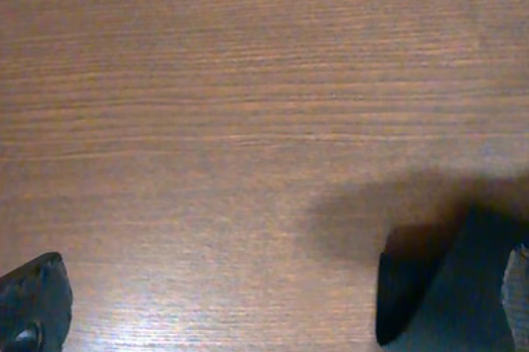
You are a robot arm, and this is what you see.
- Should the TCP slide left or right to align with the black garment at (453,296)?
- Right, as far as I can tell.
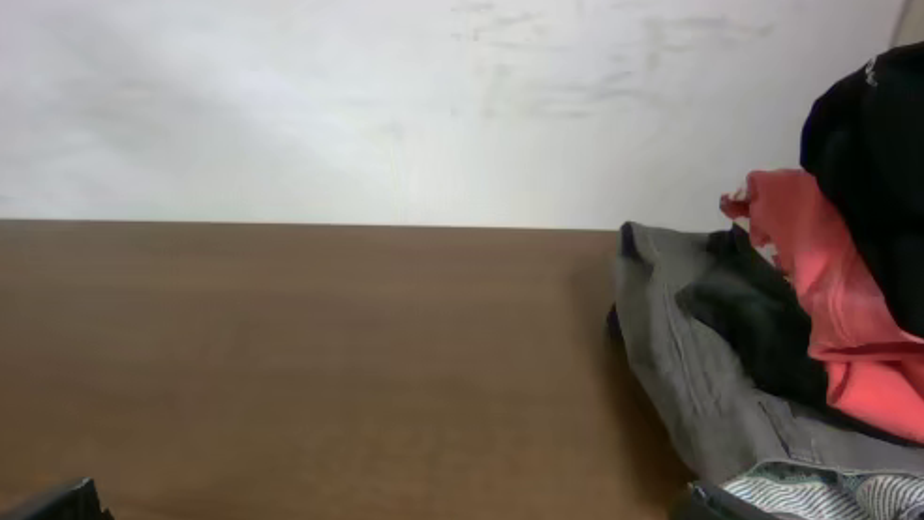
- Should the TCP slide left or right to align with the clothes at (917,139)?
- Right, as far as I can tell.
